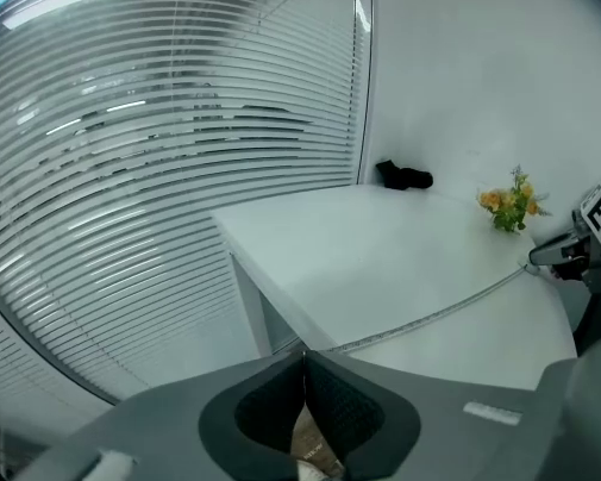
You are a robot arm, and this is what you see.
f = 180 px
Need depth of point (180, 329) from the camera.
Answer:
Roughly 0.38 m.
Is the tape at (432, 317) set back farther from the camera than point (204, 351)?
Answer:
No
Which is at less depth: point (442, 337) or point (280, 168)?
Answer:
Point (442, 337) is nearer the lens.
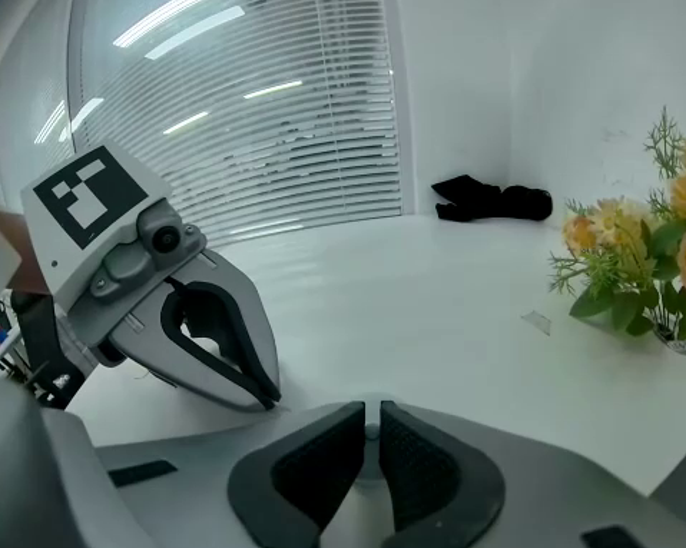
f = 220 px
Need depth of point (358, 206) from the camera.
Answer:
Roughly 0.56 m.
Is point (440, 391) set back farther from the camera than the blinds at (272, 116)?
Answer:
No
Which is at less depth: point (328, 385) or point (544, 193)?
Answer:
Point (328, 385) is nearer the lens.
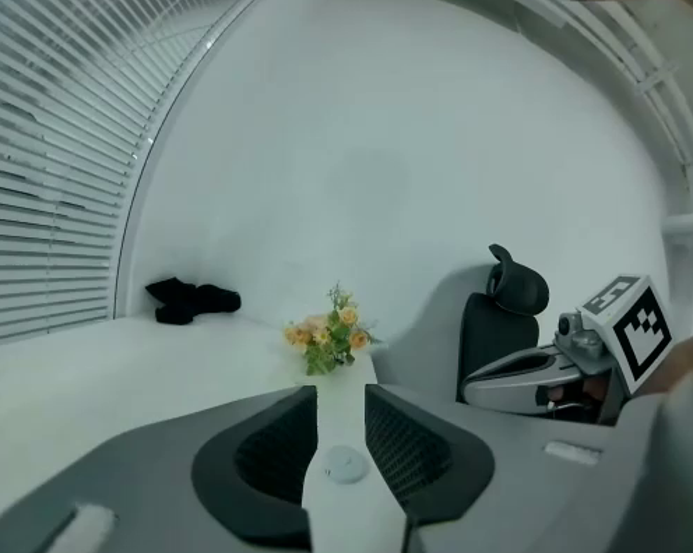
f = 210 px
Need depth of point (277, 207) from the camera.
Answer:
Roughly 0.61 m.
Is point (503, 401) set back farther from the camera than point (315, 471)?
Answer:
No
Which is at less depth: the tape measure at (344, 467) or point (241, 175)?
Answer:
The tape measure at (344, 467) is nearer the lens.
